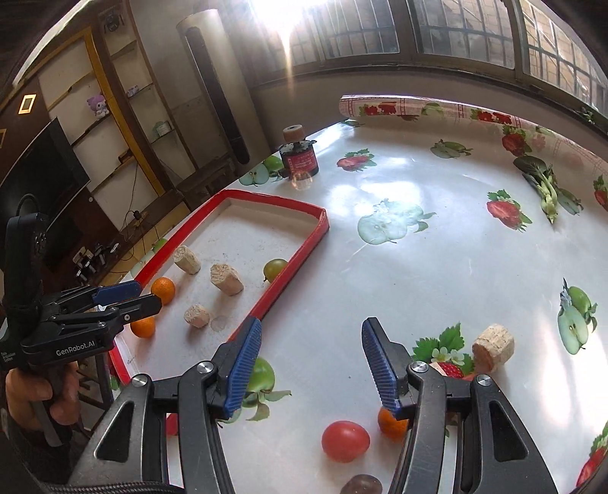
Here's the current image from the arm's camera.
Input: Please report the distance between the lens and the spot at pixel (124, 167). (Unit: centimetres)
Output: Around 138.0 cm.
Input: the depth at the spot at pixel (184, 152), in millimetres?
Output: The depth is 1657 mm.
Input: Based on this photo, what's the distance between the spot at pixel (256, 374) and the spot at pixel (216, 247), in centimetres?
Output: Roughly 19.2 cm.
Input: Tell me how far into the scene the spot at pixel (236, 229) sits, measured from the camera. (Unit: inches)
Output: Roughly 12.9 in.
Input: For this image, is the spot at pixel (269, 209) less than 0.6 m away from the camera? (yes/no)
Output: yes
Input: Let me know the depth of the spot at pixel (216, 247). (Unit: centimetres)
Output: Its depth is about 31.2 cm.
